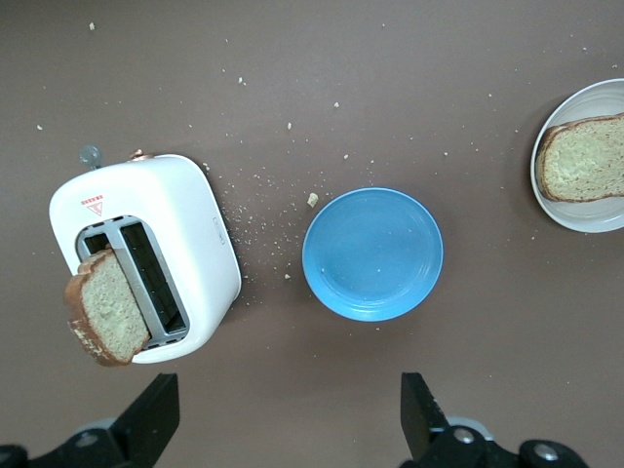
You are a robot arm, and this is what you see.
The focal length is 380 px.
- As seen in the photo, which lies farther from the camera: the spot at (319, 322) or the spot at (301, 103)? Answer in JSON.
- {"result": "spot at (319, 322)"}
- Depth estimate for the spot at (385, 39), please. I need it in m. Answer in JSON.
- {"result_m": 0.481}
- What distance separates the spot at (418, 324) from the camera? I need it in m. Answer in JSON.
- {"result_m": 0.584}
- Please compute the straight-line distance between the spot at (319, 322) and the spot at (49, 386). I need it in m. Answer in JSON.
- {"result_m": 0.467}
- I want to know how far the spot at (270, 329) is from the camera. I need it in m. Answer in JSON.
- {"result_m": 0.590}
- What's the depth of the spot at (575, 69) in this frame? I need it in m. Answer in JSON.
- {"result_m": 0.486}
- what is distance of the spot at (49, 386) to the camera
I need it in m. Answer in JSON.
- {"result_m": 0.624}
